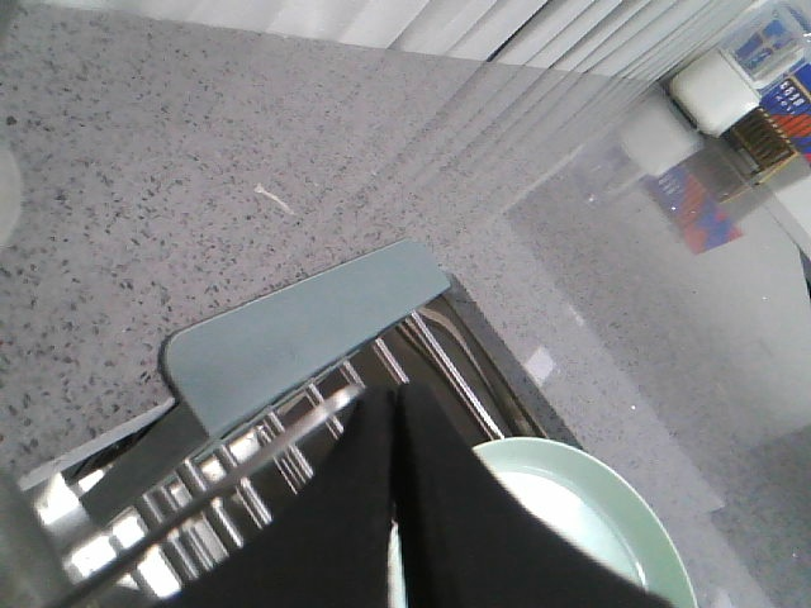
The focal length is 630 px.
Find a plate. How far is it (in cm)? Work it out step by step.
Pixel: (561, 484)
Opposite edges: (503, 440), (688, 579)
Apparent size = sqrt((688 - 503)^2 + (579 - 440)^2) = 231 px
Actual size ≈ 12.5 cm
Depth = focal length * actual size / apparent size = 630 * 12.5 / 231 = 34.1 cm
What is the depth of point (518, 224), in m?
0.487
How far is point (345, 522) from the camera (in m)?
0.073
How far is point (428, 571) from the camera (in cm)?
6.2
